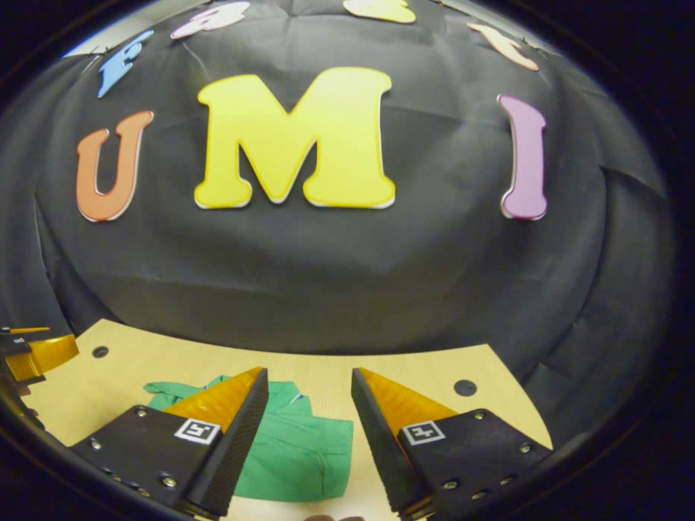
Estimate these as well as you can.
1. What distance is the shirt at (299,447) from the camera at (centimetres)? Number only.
24.4
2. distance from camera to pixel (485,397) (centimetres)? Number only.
34.9
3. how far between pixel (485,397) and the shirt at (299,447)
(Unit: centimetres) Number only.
36.5
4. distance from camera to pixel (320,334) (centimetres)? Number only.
47.3
